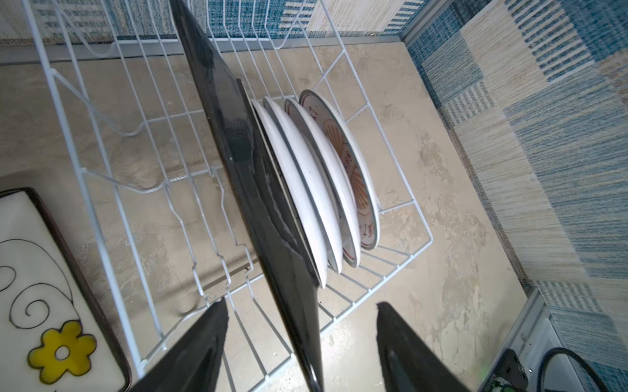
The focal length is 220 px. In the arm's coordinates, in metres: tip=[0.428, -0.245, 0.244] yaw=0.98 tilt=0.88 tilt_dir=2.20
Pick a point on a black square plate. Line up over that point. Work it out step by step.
Black square plate: pixel (244, 153)
Spot straight below the gripper: (294, 313)
Offset right in the image ≈ -0.027 m
Offset up in the image ≈ 0.072 m
Image right, in the arm's axes = (cos(yaw), sin(yaw)) = (cos(0.98), sin(0.98)) = (0.557, 0.830)
Image up, in the arm's axes = (-sin(yaw), cos(yaw)) = (-0.830, 0.557)
Move = offset right × image right + offset up × image up = -0.027 × (0.557, 0.830) + 0.072 × (-0.830, 0.557) = (-0.075, 0.018) m
Goal = tip + move = (0.428, -0.245) + (-0.075, 0.018) = (0.353, -0.227) m
Distance to move = √((-0.075)² + 0.018²) = 0.077 m
Already lined up (within 0.02 m)? 0.077 ≥ 0.02, so no
